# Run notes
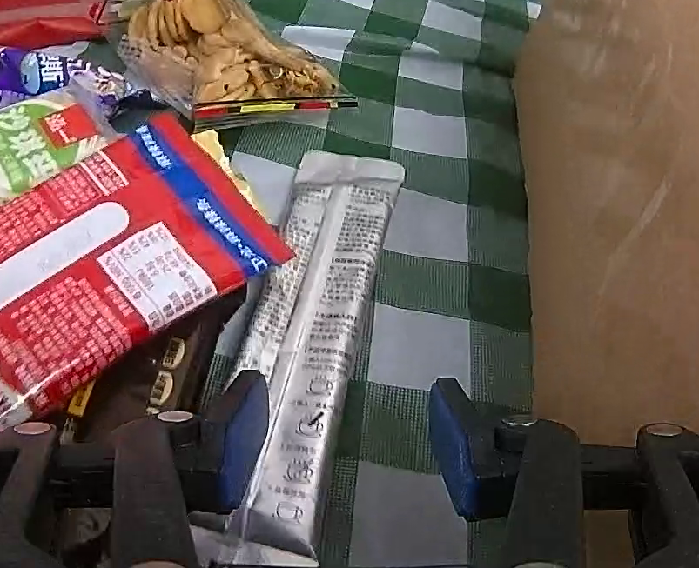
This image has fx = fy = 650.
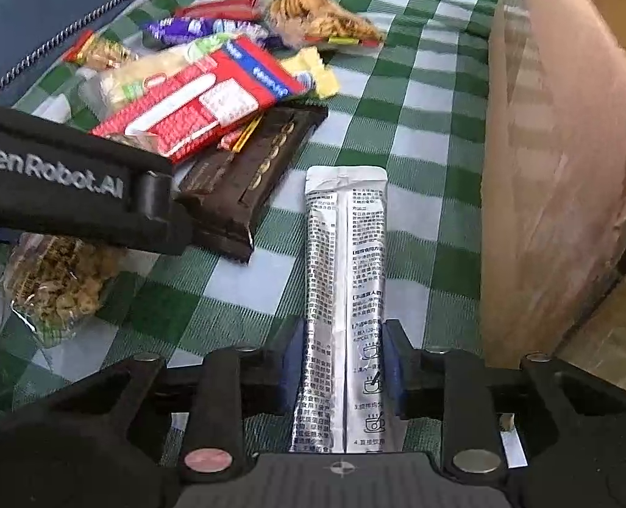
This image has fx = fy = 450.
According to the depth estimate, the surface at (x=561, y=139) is 0.112 metres from the camera.
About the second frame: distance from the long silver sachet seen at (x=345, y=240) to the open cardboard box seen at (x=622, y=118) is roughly 0.110 metres
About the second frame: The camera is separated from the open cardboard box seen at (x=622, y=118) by 0.073 metres.
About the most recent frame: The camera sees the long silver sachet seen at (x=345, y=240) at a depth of 0.168 metres.
